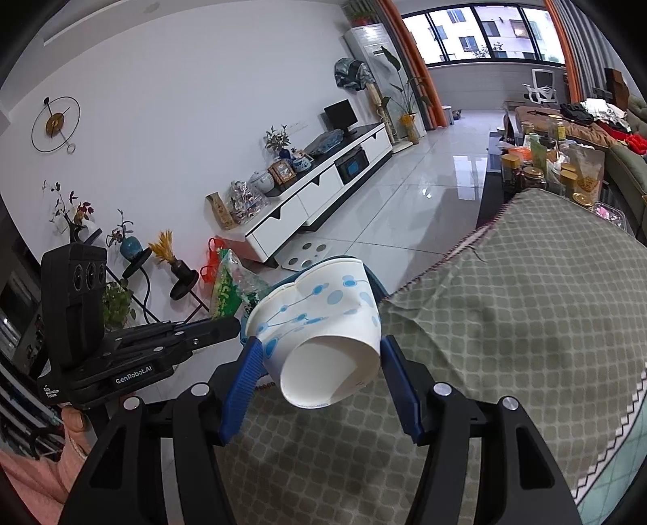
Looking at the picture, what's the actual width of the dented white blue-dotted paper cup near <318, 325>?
The breadth of the dented white blue-dotted paper cup near <318, 325> is about 6.4 cm.
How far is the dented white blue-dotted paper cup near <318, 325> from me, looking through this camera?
The dented white blue-dotted paper cup near <318, 325> lies at roughly 11.1 cm from the camera.
